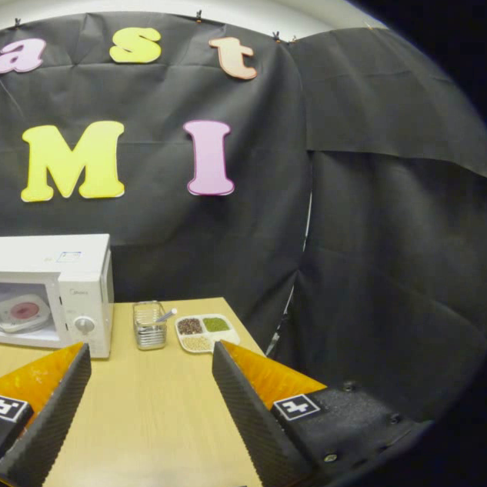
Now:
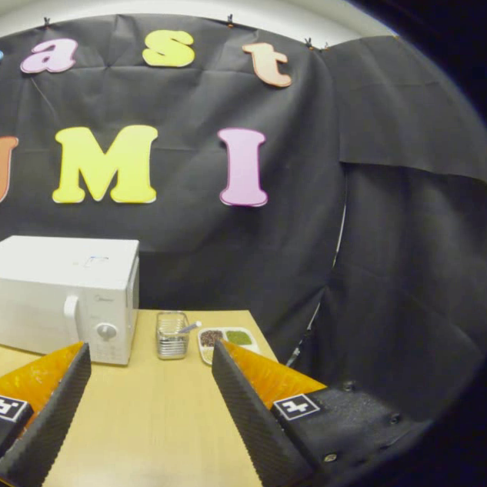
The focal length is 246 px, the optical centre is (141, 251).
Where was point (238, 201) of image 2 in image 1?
[205, 191]
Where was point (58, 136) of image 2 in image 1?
[25, 135]
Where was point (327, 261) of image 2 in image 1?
[297, 246]
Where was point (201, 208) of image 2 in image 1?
[170, 199]
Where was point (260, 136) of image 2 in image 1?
[225, 127]
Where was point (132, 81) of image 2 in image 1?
[99, 78]
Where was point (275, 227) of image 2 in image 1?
[243, 215]
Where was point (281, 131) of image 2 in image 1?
[246, 122]
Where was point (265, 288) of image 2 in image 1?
[237, 274]
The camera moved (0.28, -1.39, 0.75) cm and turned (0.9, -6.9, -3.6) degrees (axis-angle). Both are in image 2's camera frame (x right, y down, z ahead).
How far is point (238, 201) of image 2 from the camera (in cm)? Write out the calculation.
Same point in image 1: (205, 191)
Lens distortion: too large to triangulate
Estimated depth ≈ 79.5 cm
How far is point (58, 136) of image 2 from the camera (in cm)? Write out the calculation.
Same point in image 1: (25, 135)
Lens distortion: too large to triangulate
Estimated depth ≈ 75.1 cm
